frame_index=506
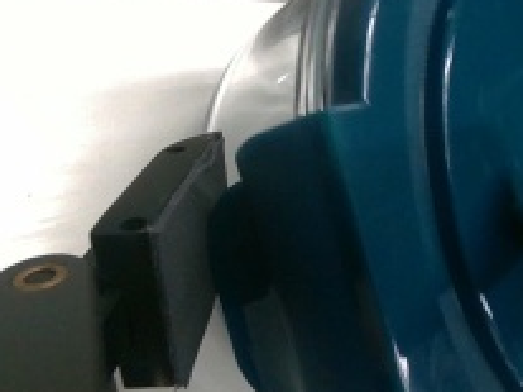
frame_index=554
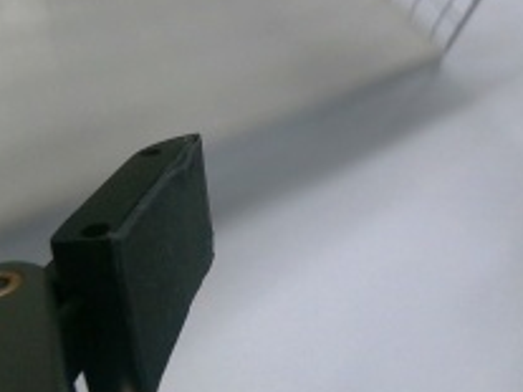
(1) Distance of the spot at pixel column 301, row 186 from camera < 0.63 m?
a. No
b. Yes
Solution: b. Yes
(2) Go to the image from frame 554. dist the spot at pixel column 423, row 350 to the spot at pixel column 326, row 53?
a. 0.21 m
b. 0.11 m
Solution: a. 0.21 m
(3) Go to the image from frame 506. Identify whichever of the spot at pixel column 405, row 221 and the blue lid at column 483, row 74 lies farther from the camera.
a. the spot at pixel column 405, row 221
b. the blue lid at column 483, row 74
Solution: b. the blue lid at column 483, row 74
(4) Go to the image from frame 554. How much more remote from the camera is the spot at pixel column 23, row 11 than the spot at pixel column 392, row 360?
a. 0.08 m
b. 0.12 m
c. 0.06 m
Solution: c. 0.06 m
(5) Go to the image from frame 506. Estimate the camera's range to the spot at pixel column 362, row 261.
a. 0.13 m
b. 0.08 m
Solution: b. 0.08 m
